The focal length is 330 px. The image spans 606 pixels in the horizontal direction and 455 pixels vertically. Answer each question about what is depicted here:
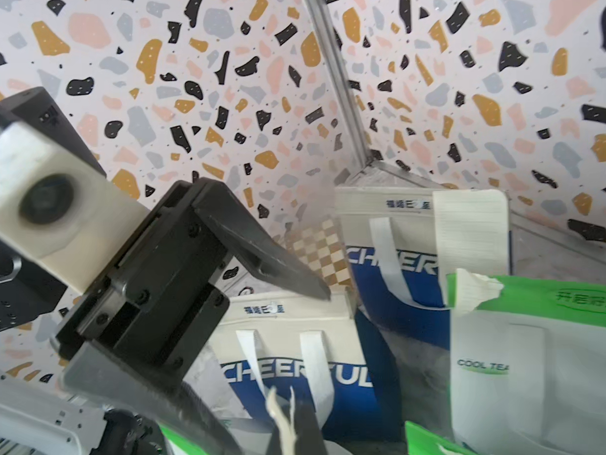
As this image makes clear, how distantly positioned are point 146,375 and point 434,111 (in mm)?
663

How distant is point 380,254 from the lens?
427 millimetres

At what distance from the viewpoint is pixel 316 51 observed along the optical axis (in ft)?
2.553

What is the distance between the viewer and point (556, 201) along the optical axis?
564 mm

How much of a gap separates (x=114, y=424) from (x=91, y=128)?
485 millimetres

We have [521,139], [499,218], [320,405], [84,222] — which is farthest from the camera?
[521,139]

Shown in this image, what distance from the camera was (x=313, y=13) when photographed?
730 millimetres

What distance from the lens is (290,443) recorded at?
76mm

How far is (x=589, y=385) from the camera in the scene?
0.873ft

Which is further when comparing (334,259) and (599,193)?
(334,259)

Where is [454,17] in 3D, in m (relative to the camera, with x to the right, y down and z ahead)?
(0.230, -0.296, 0.514)

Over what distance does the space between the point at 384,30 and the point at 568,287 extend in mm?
547

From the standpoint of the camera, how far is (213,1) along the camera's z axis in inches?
25.30

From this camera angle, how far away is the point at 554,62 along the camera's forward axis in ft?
1.462

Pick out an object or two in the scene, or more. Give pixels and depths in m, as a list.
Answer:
- torn scrap (471, 290): 0.276 m

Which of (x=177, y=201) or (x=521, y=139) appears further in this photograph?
(x=521, y=139)

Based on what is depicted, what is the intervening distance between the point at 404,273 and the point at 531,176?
12.50 inches

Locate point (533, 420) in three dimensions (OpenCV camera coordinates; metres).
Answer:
(0.205, 0.160, 0.298)
